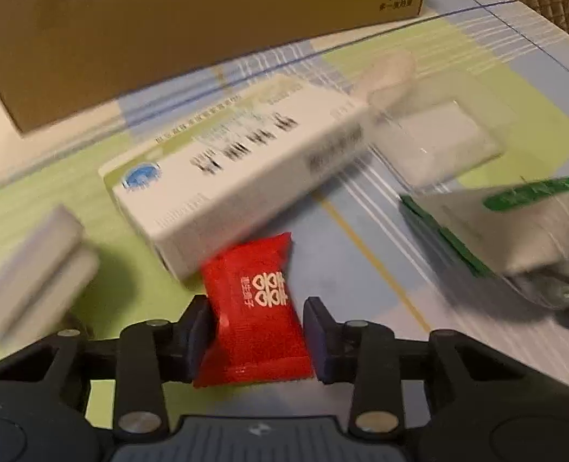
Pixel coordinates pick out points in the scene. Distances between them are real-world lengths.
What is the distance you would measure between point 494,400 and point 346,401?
3.94 inches

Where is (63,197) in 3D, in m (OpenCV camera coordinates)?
(-0.121, -0.018, 0.199)

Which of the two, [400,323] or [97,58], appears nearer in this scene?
[400,323]

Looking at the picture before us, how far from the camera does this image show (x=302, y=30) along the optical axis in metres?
0.267

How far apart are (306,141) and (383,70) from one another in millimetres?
122

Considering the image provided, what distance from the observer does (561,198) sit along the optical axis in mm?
158

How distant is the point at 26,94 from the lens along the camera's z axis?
195 mm

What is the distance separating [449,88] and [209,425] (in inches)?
10.77

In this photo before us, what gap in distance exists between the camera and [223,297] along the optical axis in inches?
5.82

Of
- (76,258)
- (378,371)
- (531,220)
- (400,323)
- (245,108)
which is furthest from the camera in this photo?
(245,108)

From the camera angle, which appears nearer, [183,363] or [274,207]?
[183,363]

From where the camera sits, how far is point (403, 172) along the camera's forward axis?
217 millimetres

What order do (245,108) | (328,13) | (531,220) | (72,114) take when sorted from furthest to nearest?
1. (328,13)
2. (72,114)
3. (245,108)
4. (531,220)

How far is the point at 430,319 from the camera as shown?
0.175 m

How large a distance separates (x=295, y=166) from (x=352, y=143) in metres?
0.039

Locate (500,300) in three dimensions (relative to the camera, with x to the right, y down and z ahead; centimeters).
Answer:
(10.9, 3.6, 18.0)

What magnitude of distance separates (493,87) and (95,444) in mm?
321

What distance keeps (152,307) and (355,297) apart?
91 millimetres

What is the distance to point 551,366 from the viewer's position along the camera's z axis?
16.2cm

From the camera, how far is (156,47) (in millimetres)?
221

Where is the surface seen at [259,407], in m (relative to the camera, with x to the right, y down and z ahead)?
(-0.009, 0.071, 0.151)

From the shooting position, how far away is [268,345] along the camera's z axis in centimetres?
14.2

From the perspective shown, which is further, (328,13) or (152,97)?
(328,13)
